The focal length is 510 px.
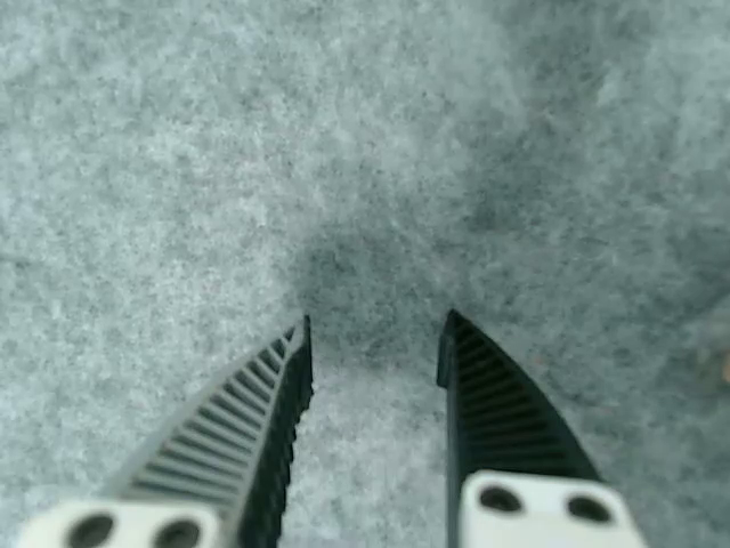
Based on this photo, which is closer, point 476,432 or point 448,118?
point 476,432

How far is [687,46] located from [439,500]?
0.116 meters

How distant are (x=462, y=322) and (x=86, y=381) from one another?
0.098 m

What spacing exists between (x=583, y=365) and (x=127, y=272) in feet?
0.368

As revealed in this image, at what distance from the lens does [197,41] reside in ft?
0.377

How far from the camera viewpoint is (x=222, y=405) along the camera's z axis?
0.311 ft

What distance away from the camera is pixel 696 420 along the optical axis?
0.393 feet

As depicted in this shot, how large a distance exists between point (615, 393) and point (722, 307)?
0.098 feet

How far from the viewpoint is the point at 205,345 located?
0.130 m

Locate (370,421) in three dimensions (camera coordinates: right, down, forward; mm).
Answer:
(2, 36, 128)

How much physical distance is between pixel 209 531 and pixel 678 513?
0.376ft

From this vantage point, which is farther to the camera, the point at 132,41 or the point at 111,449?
the point at 111,449

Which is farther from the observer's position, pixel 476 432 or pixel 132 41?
pixel 132 41

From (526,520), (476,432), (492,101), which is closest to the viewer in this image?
(526,520)

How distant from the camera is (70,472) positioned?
0.459ft

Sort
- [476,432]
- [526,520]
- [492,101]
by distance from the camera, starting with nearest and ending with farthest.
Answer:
[526,520] → [476,432] → [492,101]

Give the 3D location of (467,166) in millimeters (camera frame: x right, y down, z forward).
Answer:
(23, -24, 115)

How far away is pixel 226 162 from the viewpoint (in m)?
0.119

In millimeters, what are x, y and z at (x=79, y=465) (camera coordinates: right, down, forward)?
(-77, 51, 139)

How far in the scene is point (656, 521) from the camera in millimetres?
125

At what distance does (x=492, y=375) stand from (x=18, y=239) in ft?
0.388

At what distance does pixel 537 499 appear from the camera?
2.80 inches

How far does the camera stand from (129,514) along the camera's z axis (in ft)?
0.223
